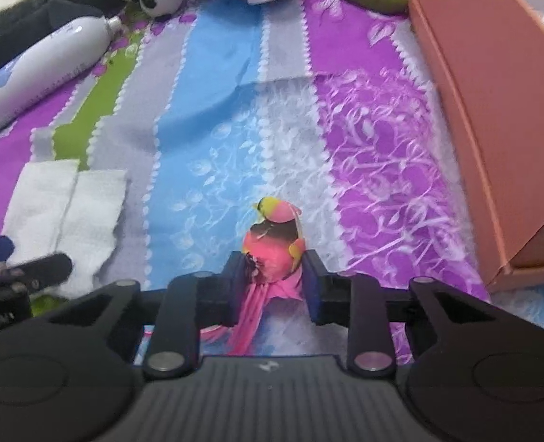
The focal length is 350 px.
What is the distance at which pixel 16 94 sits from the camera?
286 millimetres

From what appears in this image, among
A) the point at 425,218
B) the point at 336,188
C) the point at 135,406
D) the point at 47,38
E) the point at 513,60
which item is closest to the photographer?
the point at 135,406

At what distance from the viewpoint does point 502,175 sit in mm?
138

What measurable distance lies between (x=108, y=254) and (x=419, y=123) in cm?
21.1

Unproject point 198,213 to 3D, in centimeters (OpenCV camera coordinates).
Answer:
(-4.4, -0.4, 21.0)

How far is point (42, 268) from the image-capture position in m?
0.18

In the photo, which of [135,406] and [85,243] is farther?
[85,243]

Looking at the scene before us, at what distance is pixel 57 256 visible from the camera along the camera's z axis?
19.3 cm

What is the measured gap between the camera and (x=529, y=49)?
96mm

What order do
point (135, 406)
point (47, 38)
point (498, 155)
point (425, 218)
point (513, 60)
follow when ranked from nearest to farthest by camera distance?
point (135, 406) < point (513, 60) < point (498, 155) < point (425, 218) < point (47, 38)

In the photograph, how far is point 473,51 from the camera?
15.3 cm

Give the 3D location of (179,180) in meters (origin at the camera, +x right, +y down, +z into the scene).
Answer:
(-0.061, -0.026, 0.227)

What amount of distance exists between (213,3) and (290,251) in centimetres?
32.3

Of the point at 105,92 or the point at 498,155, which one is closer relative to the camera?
the point at 498,155

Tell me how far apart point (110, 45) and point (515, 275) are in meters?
0.42

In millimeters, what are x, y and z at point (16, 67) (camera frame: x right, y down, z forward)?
(-272, -152, 276)

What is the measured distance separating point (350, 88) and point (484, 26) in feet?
0.35

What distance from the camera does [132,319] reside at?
82mm

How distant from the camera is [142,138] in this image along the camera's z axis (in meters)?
0.24

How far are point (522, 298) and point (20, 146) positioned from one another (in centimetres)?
40.2

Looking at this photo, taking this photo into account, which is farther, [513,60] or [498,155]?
[498,155]

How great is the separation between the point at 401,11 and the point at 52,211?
1.159 feet

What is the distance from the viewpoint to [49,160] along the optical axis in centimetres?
25.8
